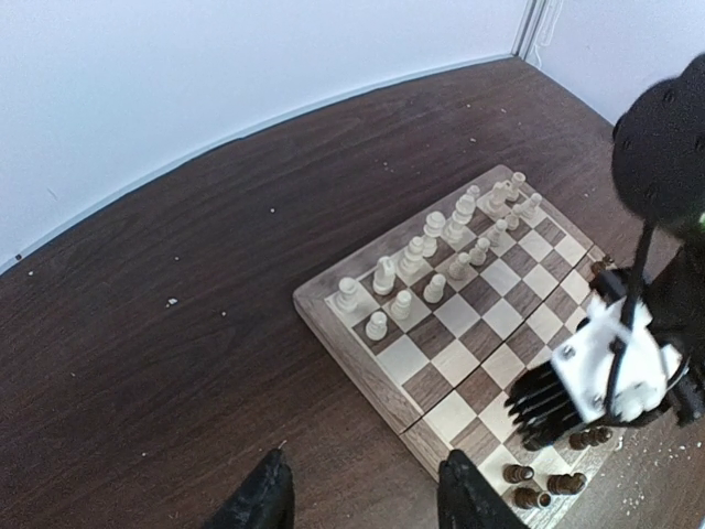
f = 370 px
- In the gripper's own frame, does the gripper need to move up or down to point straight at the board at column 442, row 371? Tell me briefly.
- Shift down.
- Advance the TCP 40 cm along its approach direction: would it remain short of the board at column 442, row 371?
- No.
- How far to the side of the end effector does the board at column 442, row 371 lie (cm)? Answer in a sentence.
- The horizontal offset in the image from the tool tip to the board at column 442, row 371 is 5.8 cm right.
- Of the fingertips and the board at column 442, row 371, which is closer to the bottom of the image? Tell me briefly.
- The fingertips are nearer the bottom of the image than the board at column 442, row 371.
